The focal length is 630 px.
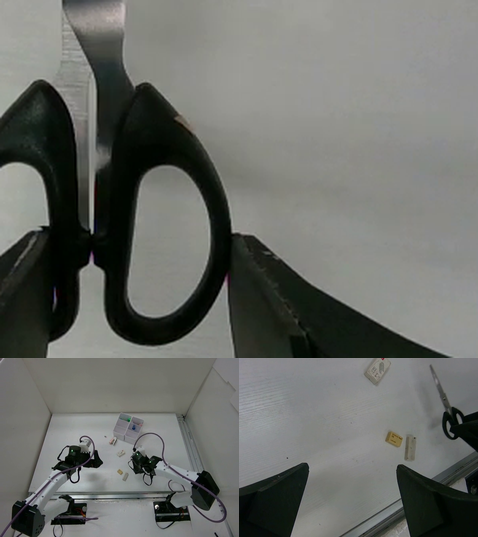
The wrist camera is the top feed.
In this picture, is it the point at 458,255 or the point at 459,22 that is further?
the point at 458,255

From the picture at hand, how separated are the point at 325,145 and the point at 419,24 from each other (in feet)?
0.149

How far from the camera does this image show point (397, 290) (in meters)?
0.226

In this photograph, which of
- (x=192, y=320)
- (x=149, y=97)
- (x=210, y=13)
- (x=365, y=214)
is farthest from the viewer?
(x=365, y=214)

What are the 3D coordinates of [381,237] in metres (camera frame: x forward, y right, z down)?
(0.219, 0.046, 0.019)

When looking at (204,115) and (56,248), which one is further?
(204,115)

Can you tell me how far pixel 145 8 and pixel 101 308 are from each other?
98 mm

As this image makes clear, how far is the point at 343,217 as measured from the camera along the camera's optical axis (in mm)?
213

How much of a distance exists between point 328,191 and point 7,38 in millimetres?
111

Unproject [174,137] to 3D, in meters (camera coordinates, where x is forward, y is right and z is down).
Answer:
(0.136, -0.014, -0.009)

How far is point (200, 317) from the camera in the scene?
0.505 ft

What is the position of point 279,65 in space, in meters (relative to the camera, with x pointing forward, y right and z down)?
(0.192, 0.012, -0.034)

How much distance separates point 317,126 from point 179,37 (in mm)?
52

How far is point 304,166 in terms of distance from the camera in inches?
8.05

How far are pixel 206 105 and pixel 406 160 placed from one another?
0.068m

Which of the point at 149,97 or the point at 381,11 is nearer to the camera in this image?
the point at 149,97

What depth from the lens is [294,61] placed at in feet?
0.632

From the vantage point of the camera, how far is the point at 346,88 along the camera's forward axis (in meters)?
0.199

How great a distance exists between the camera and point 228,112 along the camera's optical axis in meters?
0.194

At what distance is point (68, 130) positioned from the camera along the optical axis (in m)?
0.130

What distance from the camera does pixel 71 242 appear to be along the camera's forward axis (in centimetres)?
13.6

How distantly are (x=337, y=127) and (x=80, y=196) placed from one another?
95 millimetres

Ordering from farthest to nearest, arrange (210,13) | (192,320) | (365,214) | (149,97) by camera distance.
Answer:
(365,214)
(210,13)
(192,320)
(149,97)
